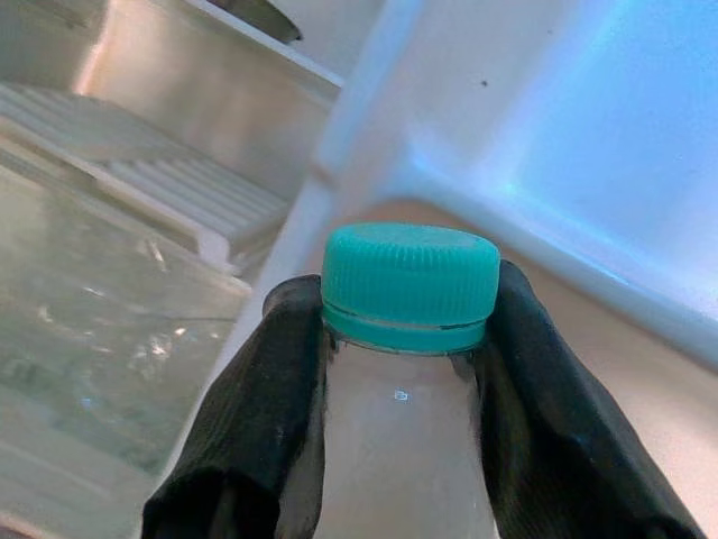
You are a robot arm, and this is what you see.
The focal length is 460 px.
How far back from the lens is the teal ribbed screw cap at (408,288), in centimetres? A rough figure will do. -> 7 cm
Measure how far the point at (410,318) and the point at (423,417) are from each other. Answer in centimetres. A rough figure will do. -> 2 cm
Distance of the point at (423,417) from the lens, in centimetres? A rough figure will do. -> 8 cm
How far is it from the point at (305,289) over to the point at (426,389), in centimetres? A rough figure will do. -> 3 cm
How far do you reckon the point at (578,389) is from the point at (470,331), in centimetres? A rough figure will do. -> 2 cm
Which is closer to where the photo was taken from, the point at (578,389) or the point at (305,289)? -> the point at (578,389)
